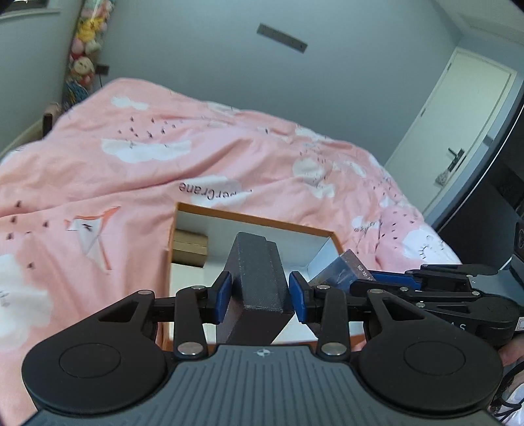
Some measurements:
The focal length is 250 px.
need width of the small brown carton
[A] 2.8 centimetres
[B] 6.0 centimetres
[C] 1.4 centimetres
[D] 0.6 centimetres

B

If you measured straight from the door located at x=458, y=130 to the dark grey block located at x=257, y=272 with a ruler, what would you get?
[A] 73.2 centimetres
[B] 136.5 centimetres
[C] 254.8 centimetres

C

